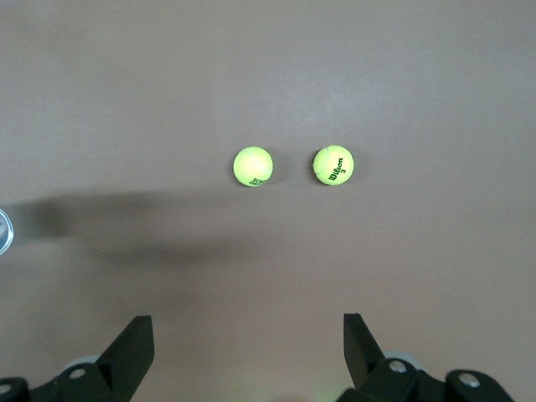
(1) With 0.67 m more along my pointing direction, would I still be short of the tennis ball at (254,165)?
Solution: No
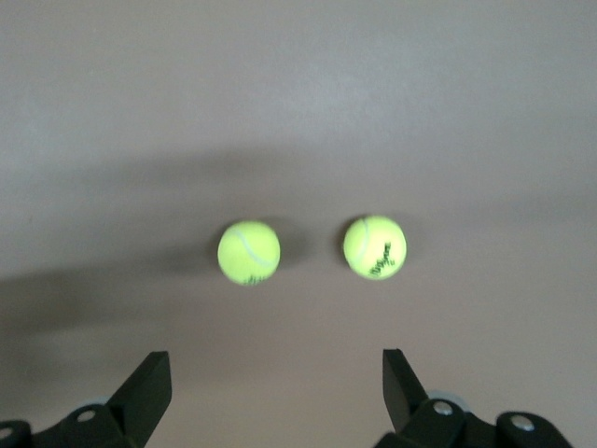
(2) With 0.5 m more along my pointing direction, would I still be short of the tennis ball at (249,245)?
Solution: No
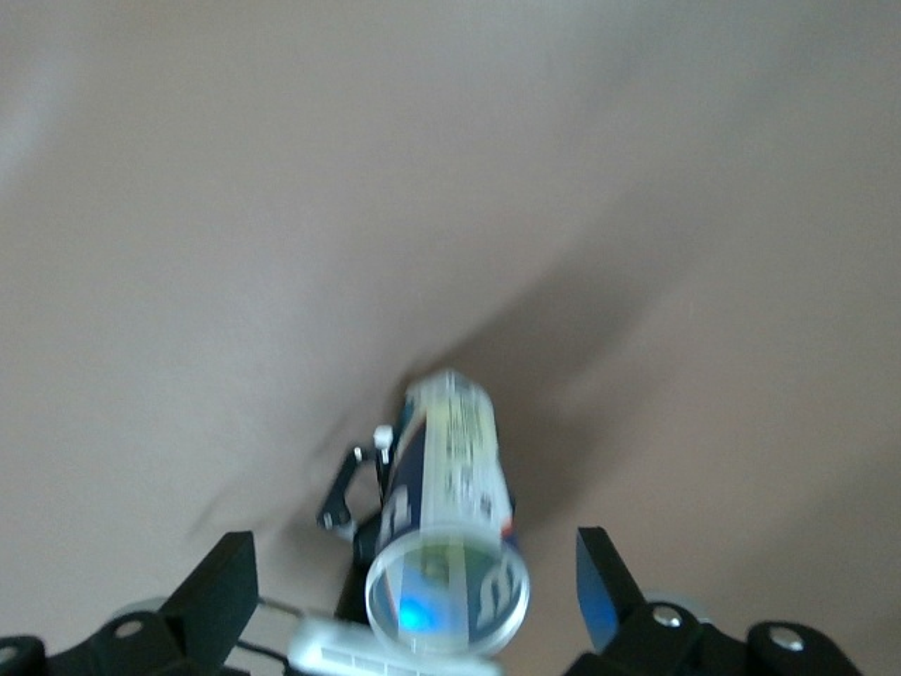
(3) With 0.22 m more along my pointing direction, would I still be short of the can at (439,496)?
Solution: No
